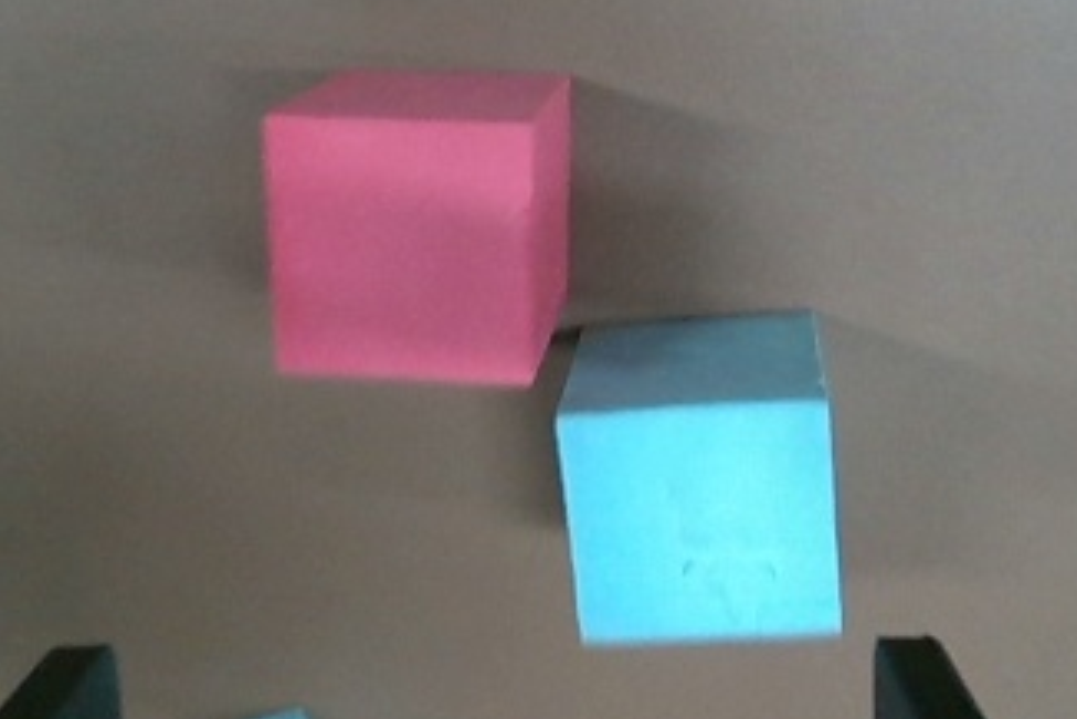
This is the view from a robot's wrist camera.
Which horizontal direction does the light blue block seen at (690, 419) take toward the red block seen at (419, 187) in this image, right or left? Answer: Left.
Is the light blue block seen at (690, 419) too wide to fit in the gripper, which opens to 12 centimetres? Return a boolean. Answer: False
From the red block seen at (419, 187), which vertical direction in the image leads to the light blue block seen at (690, 419)? Say up or down. Answer: Down.
